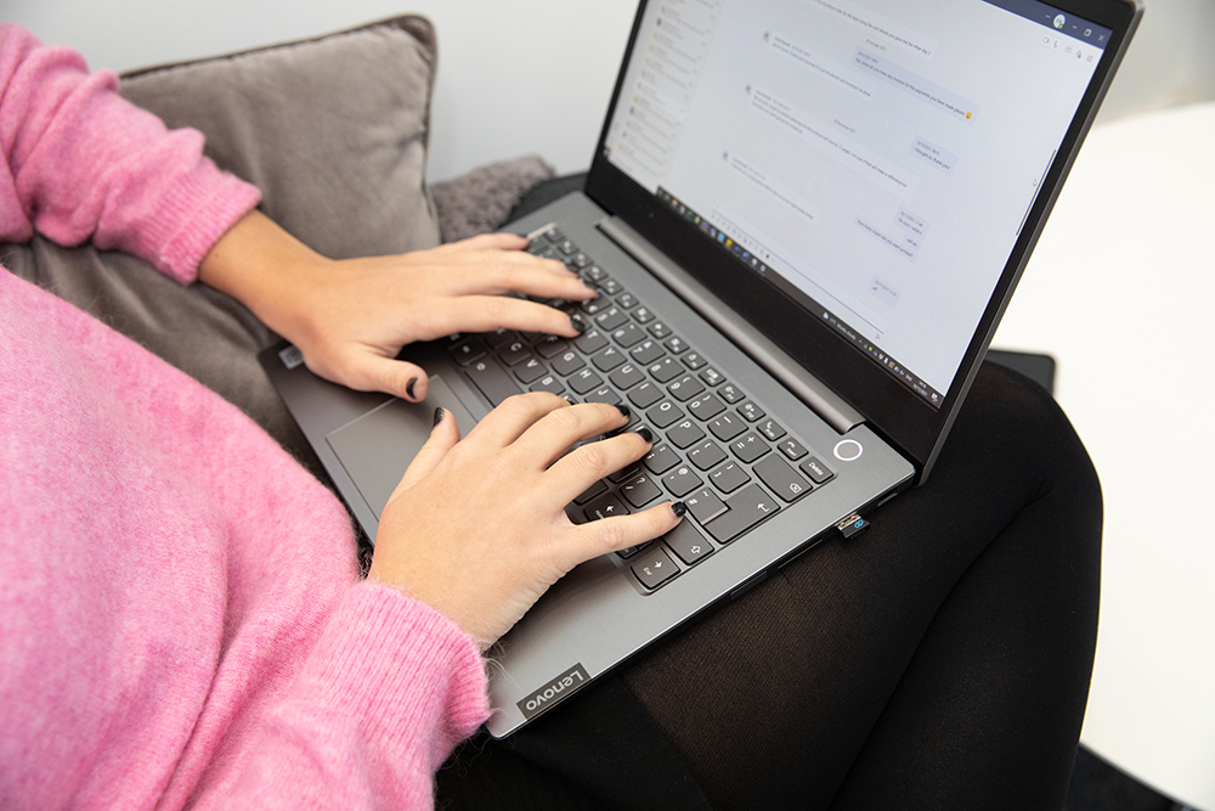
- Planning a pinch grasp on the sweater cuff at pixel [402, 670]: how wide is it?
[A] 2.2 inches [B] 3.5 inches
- [B] 3.5 inches
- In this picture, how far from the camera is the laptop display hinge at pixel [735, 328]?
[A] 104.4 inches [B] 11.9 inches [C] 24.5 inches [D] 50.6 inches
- [C] 24.5 inches
